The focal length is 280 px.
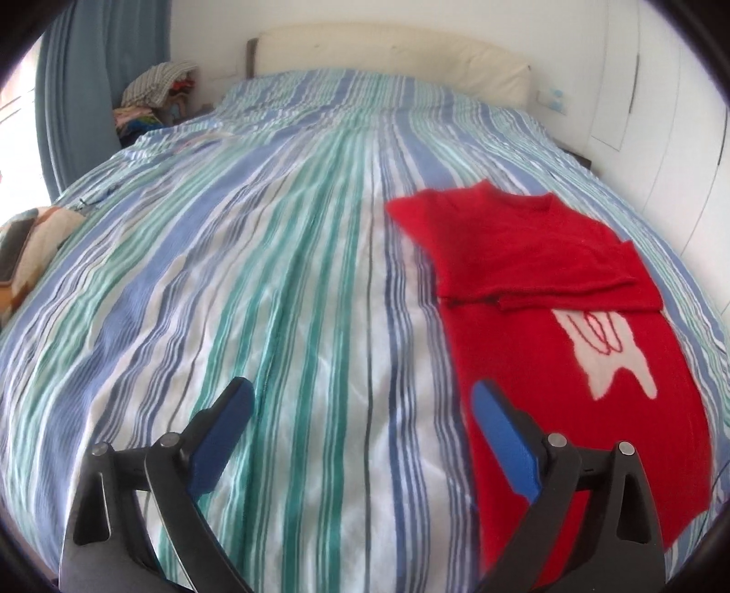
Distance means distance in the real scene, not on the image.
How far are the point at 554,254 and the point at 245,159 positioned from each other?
0.494 metres

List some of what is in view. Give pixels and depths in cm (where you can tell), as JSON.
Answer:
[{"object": "blue curtain", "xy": [91, 69]}, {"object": "striped bedspread", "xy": [274, 297], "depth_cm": 19.8}, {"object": "patterned cushion", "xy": [28, 247]}, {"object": "red sweater", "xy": [561, 319], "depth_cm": 20.2}]

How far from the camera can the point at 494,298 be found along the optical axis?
21.4 centimetres

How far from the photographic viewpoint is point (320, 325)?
0.185m

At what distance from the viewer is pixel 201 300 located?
0.631 ft

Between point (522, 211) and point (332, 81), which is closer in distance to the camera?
point (522, 211)

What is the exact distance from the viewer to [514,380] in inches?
6.33

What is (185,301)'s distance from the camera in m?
0.191

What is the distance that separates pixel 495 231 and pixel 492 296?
10.0 cm

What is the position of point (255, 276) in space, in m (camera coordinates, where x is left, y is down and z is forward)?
(0.084, -0.020, 0.212)

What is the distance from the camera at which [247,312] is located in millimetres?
187

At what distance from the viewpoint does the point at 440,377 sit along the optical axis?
16.5 cm

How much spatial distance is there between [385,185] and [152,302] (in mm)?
304

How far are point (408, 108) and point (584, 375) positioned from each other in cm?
120.6

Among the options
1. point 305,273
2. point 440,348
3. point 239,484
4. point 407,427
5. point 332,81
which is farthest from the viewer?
point 332,81

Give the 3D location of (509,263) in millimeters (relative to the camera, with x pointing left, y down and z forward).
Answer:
(-141, -36, 238)

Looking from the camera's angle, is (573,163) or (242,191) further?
(573,163)

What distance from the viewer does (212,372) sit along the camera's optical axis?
0.503 ft
